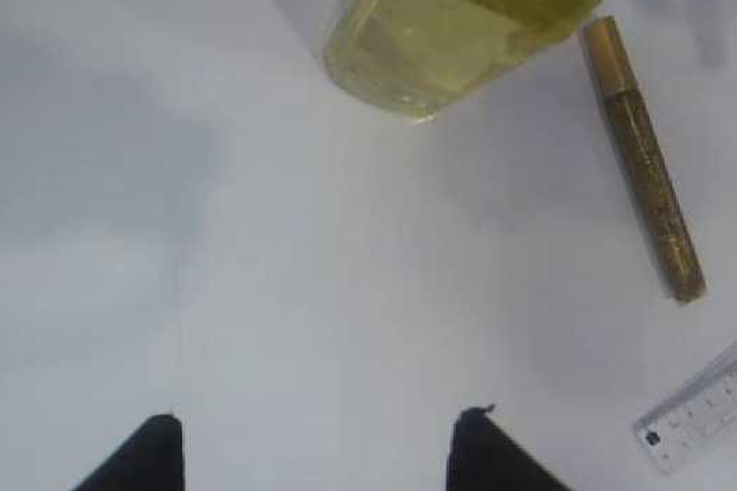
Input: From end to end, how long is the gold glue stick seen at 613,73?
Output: about 13 centimeters
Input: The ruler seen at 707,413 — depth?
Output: about 32 centimeters
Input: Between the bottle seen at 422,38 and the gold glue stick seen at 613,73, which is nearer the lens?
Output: the bottle
